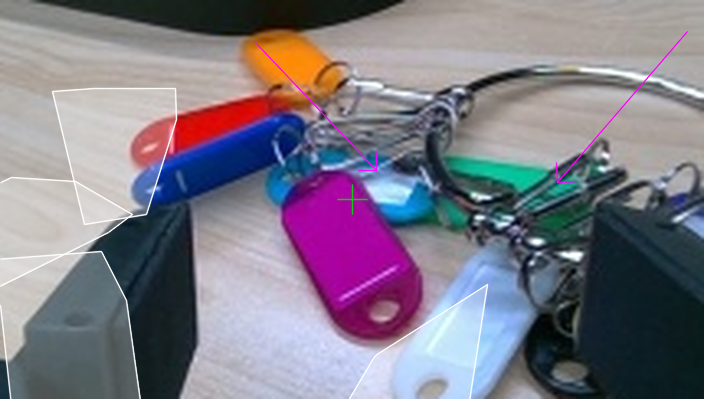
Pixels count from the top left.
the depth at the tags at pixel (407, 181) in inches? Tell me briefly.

Depth: 6.7 inches.

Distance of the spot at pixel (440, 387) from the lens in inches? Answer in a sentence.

The depth is 5.4 inches.

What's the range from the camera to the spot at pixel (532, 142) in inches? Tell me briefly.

Estimated at 7.4 inches.

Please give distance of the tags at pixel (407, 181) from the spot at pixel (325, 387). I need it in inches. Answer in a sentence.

The distance is about 2.1 inches.

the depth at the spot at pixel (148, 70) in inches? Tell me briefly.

About 9.3 inches from the camera.

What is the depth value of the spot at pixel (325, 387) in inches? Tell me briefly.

5.6 inches.

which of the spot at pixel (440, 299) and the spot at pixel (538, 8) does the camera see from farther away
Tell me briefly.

The spot at pixel (538, 8).

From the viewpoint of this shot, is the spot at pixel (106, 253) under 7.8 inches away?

Yes.

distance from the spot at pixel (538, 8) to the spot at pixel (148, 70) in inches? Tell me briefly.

Roughly 5.1 inches.

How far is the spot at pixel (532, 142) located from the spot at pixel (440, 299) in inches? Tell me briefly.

Estimated: 2.3 inches.

